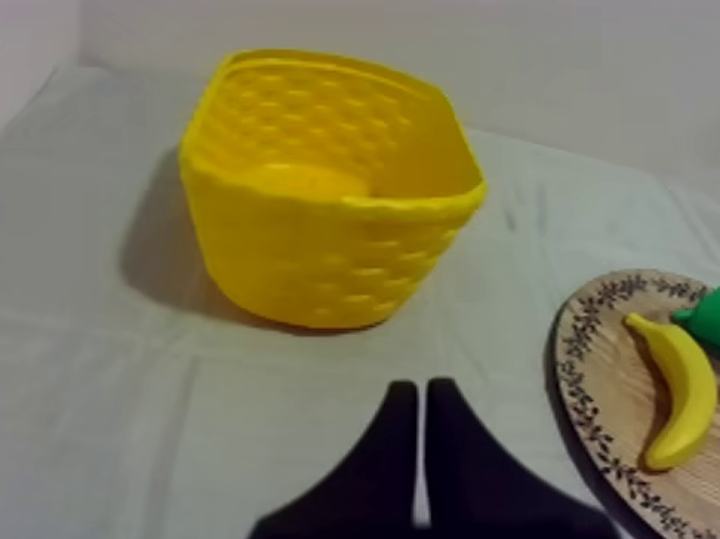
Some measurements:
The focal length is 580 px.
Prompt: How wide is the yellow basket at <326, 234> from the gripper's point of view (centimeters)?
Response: Around 17.1 centimeters.

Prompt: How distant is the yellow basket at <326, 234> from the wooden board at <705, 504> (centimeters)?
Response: Around 30.6 centimeters.

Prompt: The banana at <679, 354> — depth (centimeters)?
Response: Around 40.6 centimeters.

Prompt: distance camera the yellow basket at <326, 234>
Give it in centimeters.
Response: Around 31.2 centimeters.

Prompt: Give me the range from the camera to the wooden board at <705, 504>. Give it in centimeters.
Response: Around 33.3 centimeters.

